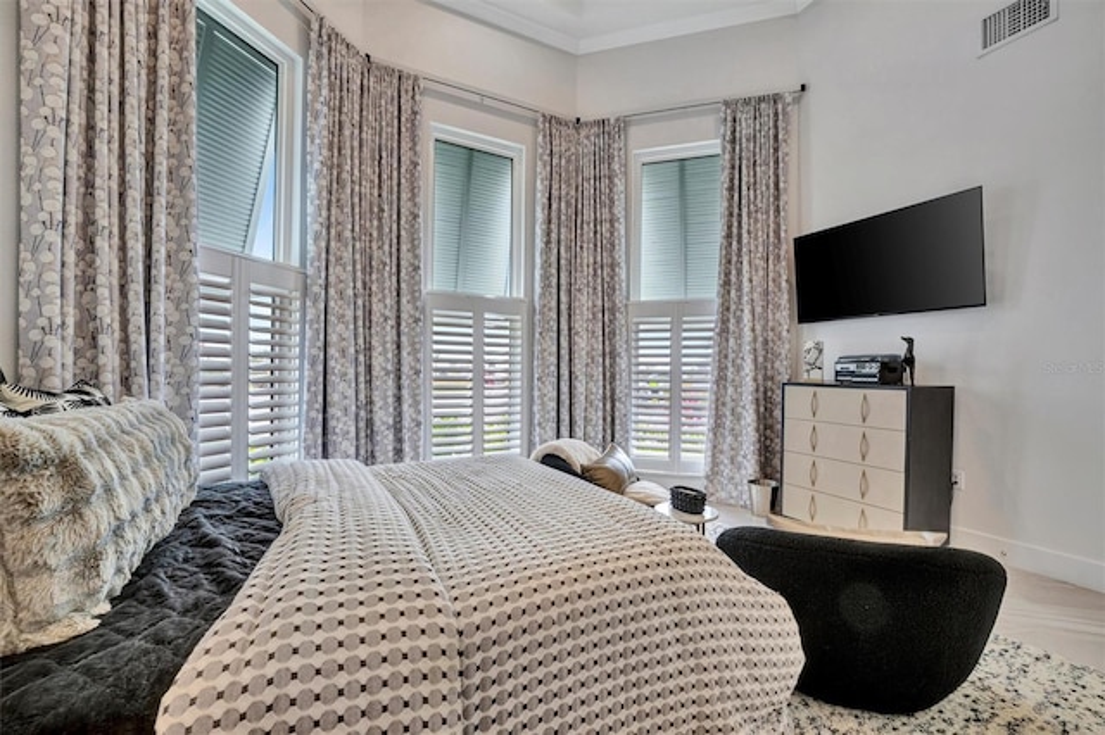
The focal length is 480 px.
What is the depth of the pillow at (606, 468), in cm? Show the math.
Opposite edges: (588, 481), (624, 450)
True span ≈ 24.3 cm
Apparent span = sqrt((624 - 588)^2 + (481 - 450)^2) = 48 px
Distance from the camera = focal length * true span / apparent span = 480 * 24.3 / 48 = 243.0 cm
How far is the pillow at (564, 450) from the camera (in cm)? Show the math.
Opposite edges: (529, 457), (601, 452)
True span ≈ 39.8 cm
Apparent span = sqrt((601 - 529)^2 + (457 - 452)^2) = 72 px
Distance from the camera = focal length * true span / apparent span = 480 * 39.8 / 72 = 265.3 cm
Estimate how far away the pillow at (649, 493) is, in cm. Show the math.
Opposite edges: (628, 485), (668, 501)
True span ≈ 22.3 cm
Apparent span = sqrt((668 - 628)^2 + (501 - 485)^2) = 43 px
Distance from the camera = focal length * true span / apparent span = 480 * 22.3 / 43 = 248.9 cm
